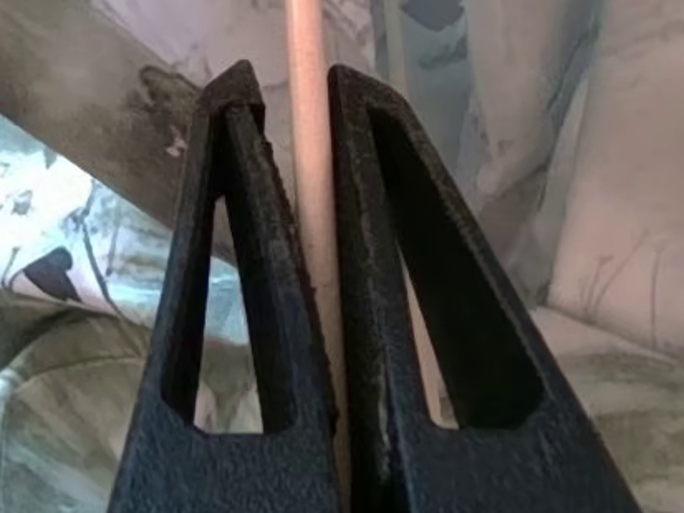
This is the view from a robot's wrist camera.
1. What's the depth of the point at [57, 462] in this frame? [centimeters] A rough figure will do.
29 centimeters.
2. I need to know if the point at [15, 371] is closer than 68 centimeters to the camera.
Yes.
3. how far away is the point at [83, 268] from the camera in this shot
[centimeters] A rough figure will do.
28 centimeters.
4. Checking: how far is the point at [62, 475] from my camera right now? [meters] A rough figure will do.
0.29 meters.
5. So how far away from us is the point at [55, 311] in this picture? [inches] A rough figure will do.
12 inches.
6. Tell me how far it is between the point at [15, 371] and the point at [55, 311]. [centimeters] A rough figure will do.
2 centimeters.
